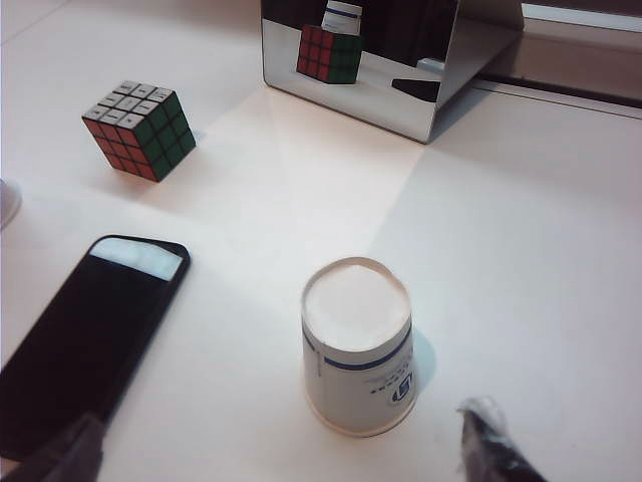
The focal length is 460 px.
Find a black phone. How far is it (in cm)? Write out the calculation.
Pixel: (84, 336)
Endpoints: (23, 459), (136, 238)
Apparent size = √((136 - 23)² + (459 - 238)²) = 248 px
True size ≈ 15.8 cm
Depth = focal length × true size / apparent size = 460 × 15.8 / 248 = 29.3 cm
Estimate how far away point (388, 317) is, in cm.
21.1
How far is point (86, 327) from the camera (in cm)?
30.7
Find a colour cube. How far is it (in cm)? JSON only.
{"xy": [140, 128], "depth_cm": 36.8}
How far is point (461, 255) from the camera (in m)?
0.330
